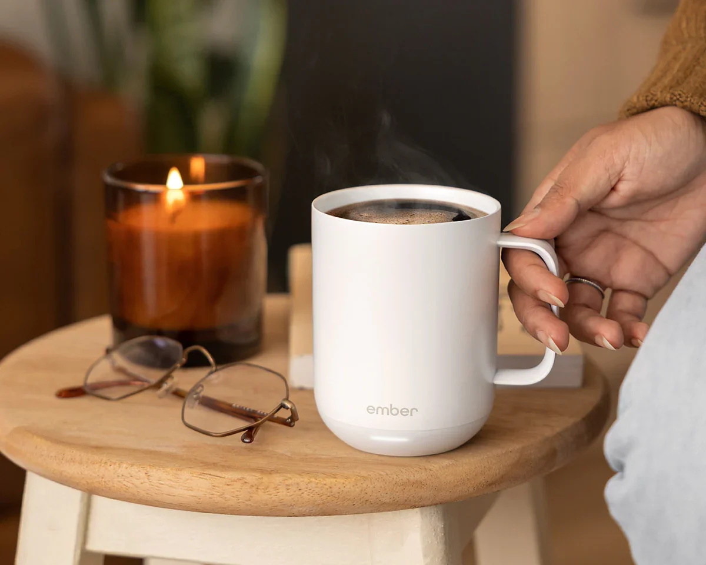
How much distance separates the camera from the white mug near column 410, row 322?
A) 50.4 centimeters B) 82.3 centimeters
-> A
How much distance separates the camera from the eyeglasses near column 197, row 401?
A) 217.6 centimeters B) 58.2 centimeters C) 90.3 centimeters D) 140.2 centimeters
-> B
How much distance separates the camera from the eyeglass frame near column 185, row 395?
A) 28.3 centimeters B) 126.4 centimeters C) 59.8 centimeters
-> C
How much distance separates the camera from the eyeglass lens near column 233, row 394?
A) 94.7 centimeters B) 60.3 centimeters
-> B
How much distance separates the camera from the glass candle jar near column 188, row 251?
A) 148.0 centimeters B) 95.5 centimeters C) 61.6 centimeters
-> C
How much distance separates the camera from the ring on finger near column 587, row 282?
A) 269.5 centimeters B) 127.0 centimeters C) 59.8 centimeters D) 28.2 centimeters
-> C
